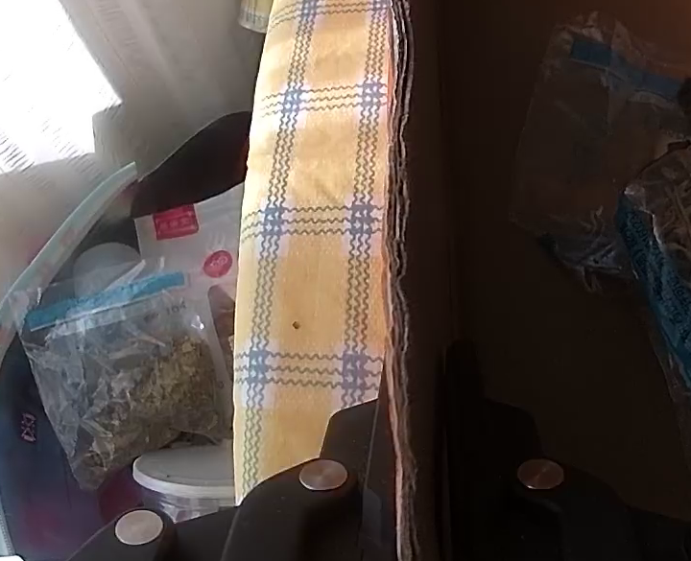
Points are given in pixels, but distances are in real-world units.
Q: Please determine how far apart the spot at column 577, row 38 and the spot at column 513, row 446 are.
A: about 16.9 cm
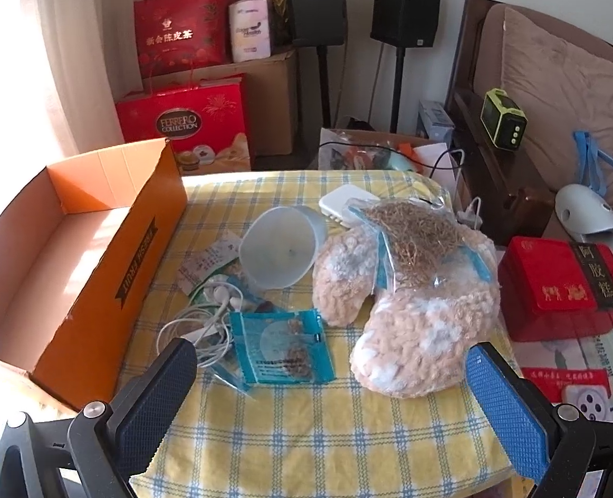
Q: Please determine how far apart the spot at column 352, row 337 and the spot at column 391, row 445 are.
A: about 10.0 cm
